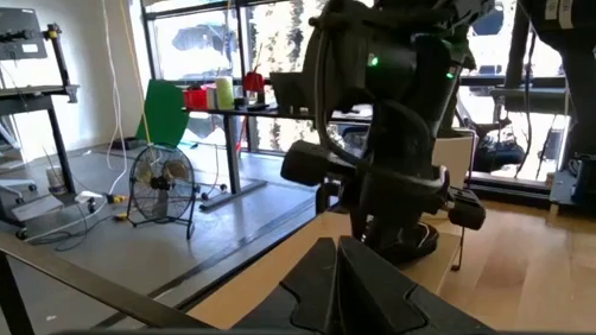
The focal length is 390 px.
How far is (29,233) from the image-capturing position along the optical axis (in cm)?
269.4

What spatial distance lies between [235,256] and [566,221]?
6.311 feet

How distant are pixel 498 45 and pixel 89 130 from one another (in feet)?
14.134

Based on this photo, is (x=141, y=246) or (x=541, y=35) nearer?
(x=541, y=35)

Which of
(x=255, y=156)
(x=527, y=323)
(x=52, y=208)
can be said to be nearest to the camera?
(x=527, y=323)

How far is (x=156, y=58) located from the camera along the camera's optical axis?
4.608 meters

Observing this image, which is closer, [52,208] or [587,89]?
[587,89]

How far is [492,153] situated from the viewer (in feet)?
7.677

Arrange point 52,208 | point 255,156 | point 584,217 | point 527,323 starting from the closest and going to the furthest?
point 527,323 → point 584,217 → point 52,208 → point 255,156

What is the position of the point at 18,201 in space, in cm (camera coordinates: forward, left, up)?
(314.6, 230.8, -28.2)

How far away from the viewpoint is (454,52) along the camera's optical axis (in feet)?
1.063

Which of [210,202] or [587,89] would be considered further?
[210,202]

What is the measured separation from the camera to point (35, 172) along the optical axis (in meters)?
3.646

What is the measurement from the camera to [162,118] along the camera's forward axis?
3.748 meters

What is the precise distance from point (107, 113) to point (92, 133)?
299 millimetres

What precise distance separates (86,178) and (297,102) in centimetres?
251.5

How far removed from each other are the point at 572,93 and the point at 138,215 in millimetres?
2906

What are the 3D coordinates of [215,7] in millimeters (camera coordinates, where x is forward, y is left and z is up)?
(4068, 856, 1648)

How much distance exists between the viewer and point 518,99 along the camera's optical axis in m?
1.173

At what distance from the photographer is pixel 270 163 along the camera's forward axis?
4080mm

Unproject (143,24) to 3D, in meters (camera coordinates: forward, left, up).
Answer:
(4.480, 1.774, 1.630)

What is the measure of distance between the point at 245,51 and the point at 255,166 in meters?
1.185

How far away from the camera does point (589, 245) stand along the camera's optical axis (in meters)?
0.538
